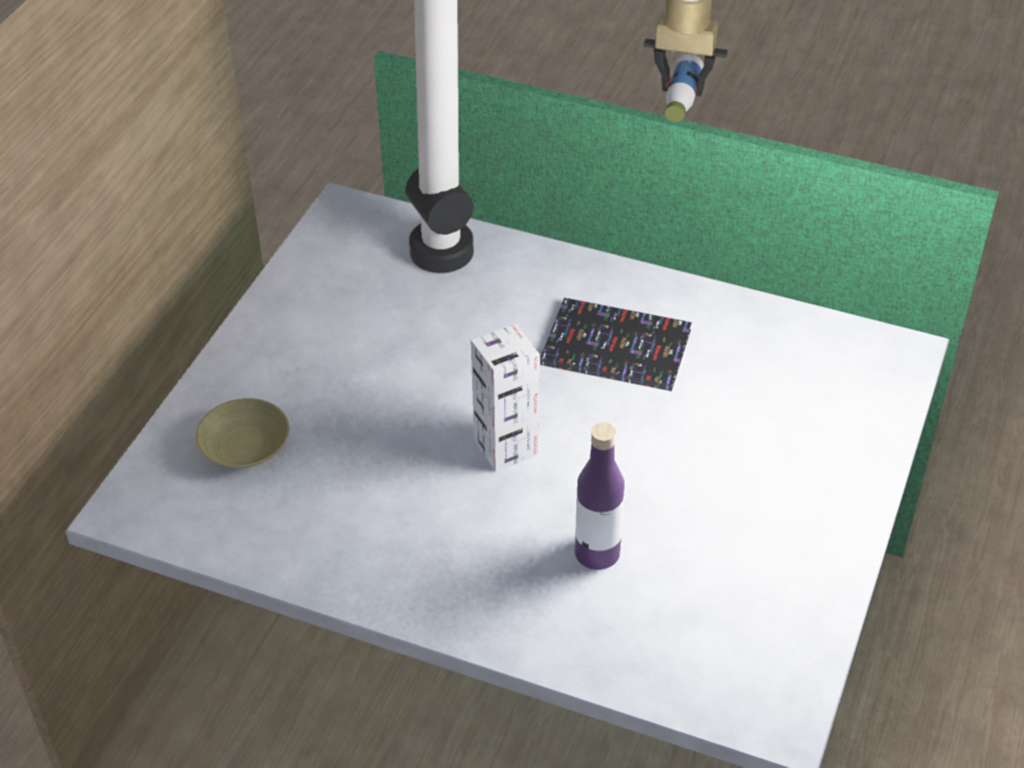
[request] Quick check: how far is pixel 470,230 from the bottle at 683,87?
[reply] About 0.40 metres.
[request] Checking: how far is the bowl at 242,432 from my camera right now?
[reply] About 2.29 metres.
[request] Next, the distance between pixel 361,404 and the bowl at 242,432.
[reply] About 0.17 metres.
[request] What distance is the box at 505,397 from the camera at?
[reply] About 2.15 metres.
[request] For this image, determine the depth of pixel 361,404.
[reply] About 2.34 metres.
